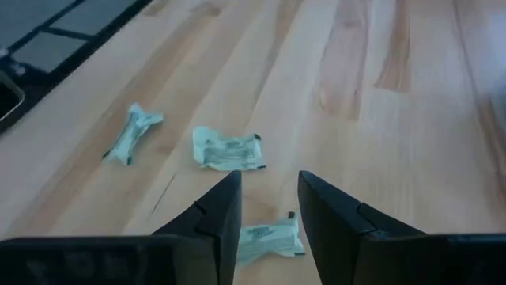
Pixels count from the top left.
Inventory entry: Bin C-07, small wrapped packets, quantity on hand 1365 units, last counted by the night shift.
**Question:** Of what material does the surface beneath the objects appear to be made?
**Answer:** Wood

**Question:** What's the along-axis gap between the gripper tips and the loose packet at x=269, y=238?
**Answer:** Something like 2.3 cm.

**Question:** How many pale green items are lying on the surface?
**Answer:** There are three pale green items on the surface.

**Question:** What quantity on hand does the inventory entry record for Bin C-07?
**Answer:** 1365 units

**Question:** Lining up with the loose packet at x=269, y=238 — what's the left/right and up/down move for the gripper?
**Answer:** Move 0.0 cm left and 4.8 cm down to align with the loose packet at x=269, y=238.

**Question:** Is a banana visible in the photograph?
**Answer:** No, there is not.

